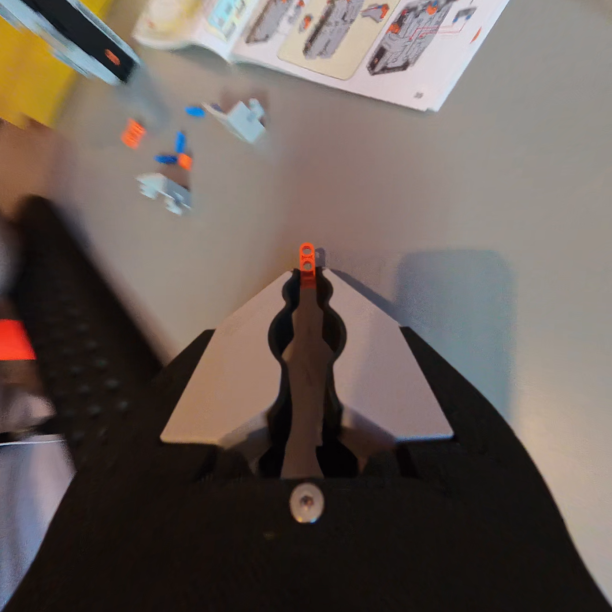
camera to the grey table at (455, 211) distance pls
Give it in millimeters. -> 135
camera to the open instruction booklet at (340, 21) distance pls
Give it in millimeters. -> 183
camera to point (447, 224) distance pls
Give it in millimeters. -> 136
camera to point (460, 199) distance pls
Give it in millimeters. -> 135
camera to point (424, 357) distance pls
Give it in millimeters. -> 84
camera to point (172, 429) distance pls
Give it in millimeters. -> 68
